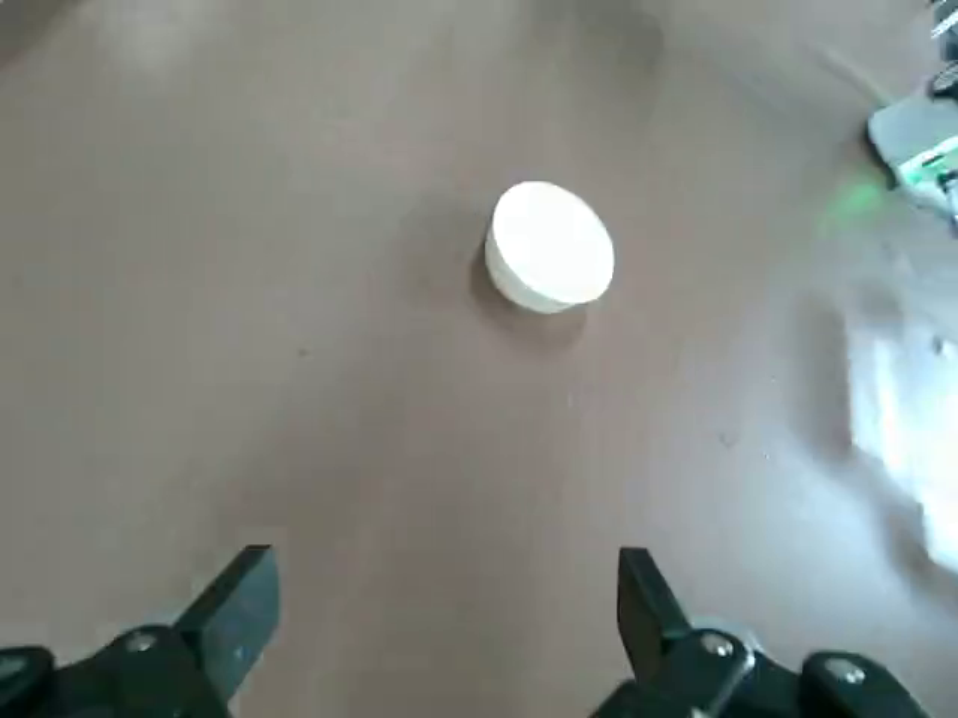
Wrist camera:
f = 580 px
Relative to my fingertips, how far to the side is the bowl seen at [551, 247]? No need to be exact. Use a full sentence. To line the gripper up with the bowl, it needs to move 0.06 metres right.
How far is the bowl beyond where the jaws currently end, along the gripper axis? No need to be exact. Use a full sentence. The along-axis distance from the fingertips to the bowl works out to 0.37 metres.
